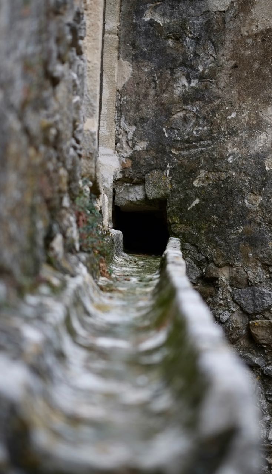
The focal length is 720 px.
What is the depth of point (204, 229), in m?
3.307
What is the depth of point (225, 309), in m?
3.288
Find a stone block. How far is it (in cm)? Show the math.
Pixel: (157, 185)
Opposite edges: (153, 169), (161, 198)
Span in the image = √((161 - 153)² + (198 - 169)²) = 30 px
True span ≈ 14.0 cm
Distance from the camera = focal length × true span / span in the image = 720 × 14.0 / 30 = 336.0 cm
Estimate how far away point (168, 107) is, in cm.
335.6
